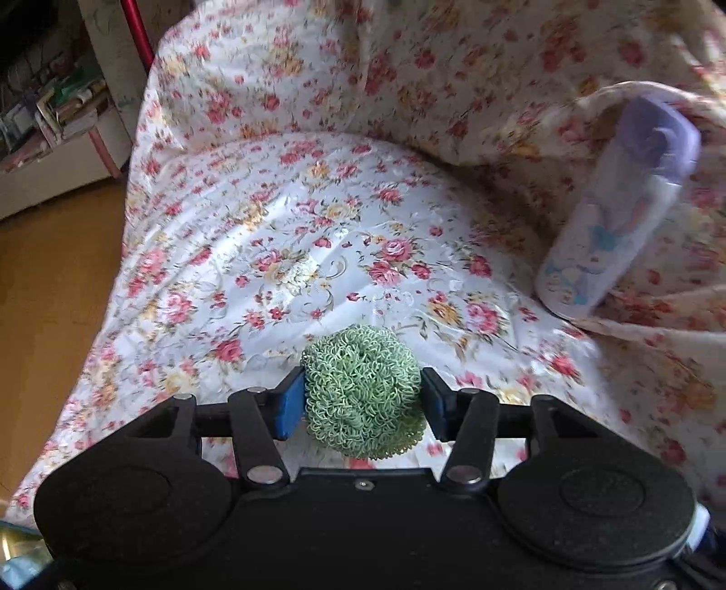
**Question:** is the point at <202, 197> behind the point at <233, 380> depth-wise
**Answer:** Yes.

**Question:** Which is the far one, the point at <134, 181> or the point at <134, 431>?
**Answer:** The point at <134, 181>.

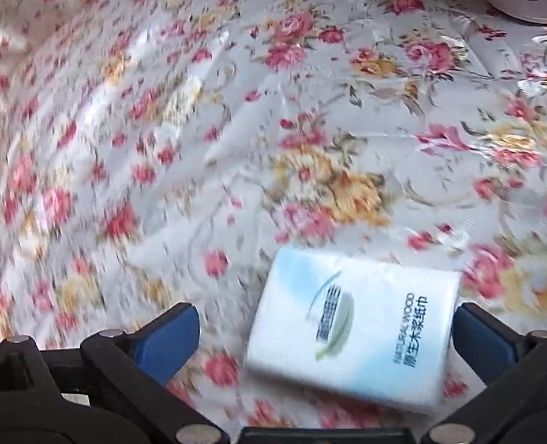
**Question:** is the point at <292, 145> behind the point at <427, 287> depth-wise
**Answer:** Yes.

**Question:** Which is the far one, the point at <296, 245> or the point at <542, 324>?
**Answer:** The point at <296, 245>.

